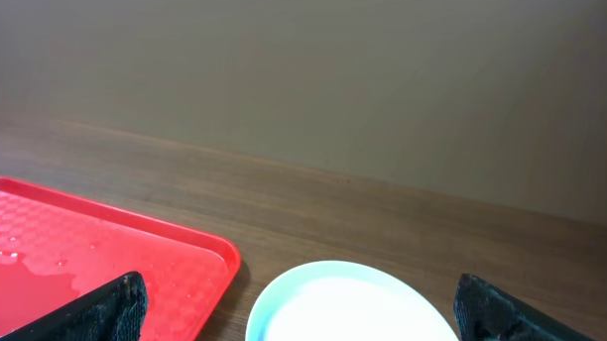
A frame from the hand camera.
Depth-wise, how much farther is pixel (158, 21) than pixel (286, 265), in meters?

0.210 m

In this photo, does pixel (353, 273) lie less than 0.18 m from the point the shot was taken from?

no

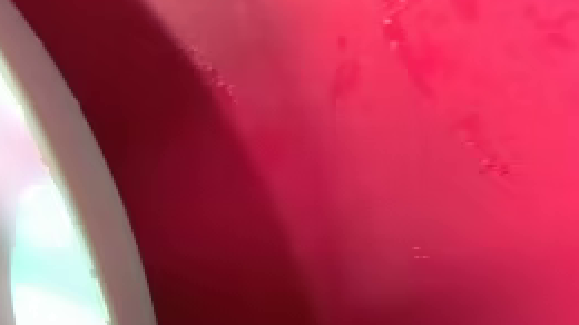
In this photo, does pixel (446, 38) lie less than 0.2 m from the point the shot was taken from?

yes

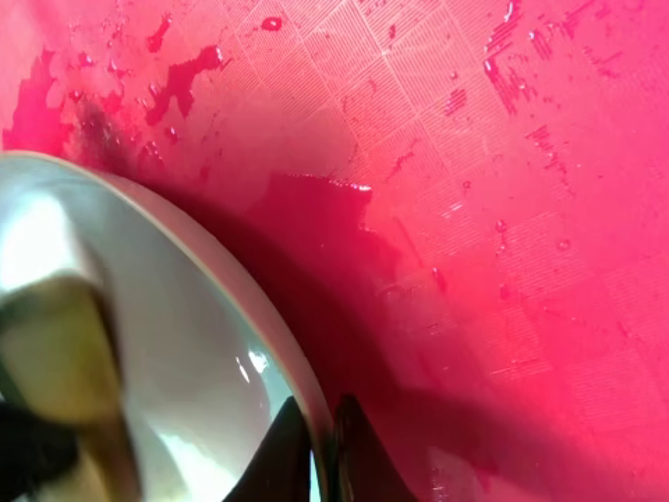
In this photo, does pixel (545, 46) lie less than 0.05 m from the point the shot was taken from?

no

